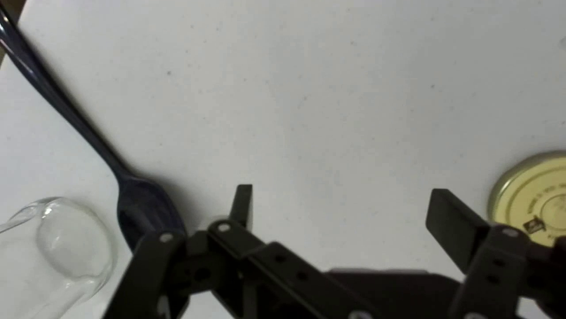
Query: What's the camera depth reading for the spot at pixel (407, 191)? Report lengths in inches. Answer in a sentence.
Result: By my estimate, the spot at pixel (407, 191) is 8.0 in from the camera.
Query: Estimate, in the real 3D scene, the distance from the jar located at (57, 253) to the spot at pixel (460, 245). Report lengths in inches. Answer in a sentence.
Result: Going straight from the jar located at (57, 253) to the spot at pixel (460, 245) covers 10.4 in.
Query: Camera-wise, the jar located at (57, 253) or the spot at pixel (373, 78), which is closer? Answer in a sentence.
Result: Between the jar located at (57, 253) and the spot at pixel (373, 78), the one closer to the camera is the spot at pixel (373, 78).
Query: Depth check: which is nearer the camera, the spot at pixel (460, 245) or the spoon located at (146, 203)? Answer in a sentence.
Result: Of the spot at pixel (460, 245) and the spoon located at (146, 203), the lower depth value goes to the spot at pixel (460, 245).
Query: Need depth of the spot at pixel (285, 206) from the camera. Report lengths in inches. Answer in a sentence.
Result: From the lens, the spot at pixel (285, 206) is about 8.7 in away.
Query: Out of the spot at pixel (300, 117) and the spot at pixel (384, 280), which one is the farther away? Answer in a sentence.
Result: Measured from the camera, the farther of the spot at pixel (300, 117) and the spot at pixel (384, 280) is the spot at pixel (300, 117).
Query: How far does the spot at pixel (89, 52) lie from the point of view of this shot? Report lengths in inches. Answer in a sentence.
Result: By my estimate, the spot at pixel (89, 52) is 8.5 in from the camera.
